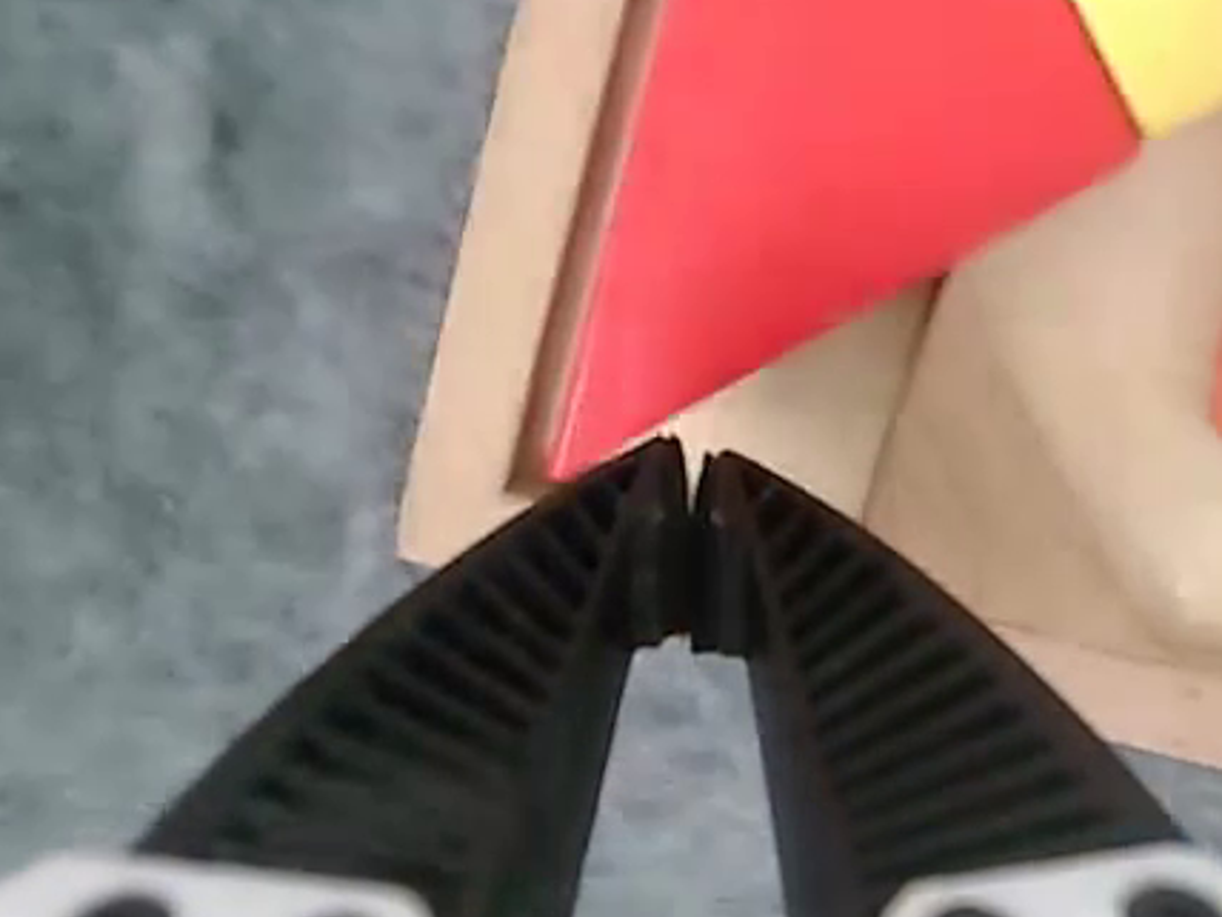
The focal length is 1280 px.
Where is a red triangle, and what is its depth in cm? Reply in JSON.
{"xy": [877, 84], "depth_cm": 12.5}
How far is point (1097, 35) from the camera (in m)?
0.125
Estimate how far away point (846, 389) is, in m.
0.139
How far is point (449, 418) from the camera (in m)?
0.132
